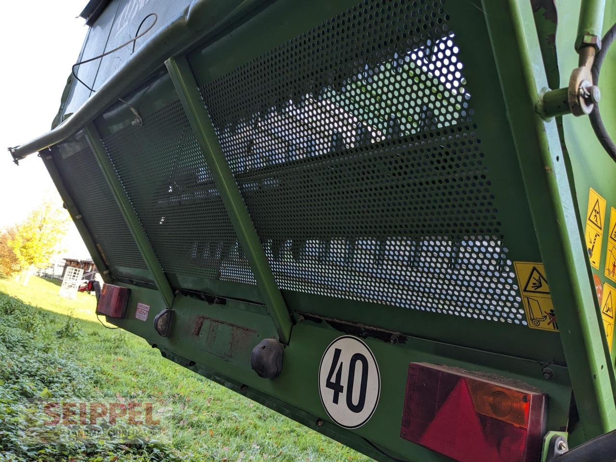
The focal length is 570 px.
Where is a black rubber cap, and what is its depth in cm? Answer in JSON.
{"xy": [267, 358], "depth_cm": 138.5}
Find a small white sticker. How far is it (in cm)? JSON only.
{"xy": [349, 382], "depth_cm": 128.2}
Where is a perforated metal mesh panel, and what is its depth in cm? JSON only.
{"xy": [177, 197], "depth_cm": 168.7}
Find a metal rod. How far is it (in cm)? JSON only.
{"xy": [229, 192], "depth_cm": 142.1}
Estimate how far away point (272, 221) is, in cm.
140.4
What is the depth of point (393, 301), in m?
1.228
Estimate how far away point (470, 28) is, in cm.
95.7
